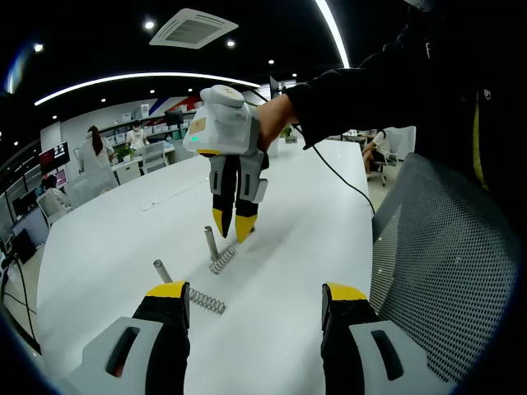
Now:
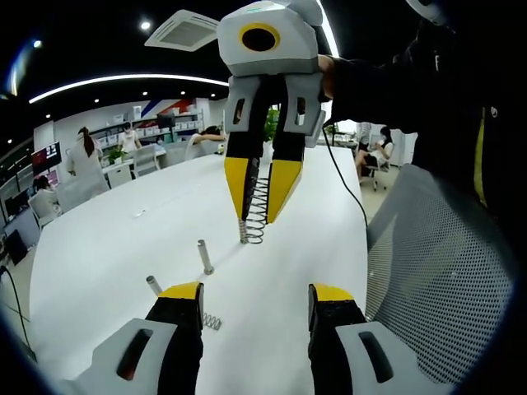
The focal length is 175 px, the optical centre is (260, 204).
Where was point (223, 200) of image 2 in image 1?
hidden
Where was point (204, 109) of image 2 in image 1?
hidden
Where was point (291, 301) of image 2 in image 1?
[294, 288]
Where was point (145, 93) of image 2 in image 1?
[152, 91]
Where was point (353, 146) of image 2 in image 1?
[361, 140]
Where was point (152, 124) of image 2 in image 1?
[160, 122]
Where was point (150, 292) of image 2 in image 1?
[156, 276]
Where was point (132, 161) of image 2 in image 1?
[141, 158]
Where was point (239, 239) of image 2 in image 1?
hidden
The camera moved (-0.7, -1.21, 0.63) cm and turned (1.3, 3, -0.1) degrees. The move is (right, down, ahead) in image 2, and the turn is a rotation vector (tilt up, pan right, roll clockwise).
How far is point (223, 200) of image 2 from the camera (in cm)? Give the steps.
Same point in image 1: hidden, so can't triangulate
Depth ≈ 50.7 cm
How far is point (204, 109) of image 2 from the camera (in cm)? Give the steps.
Same point in image 1: hidden, so can't triangulate
Depth ≈ 578.1 cm
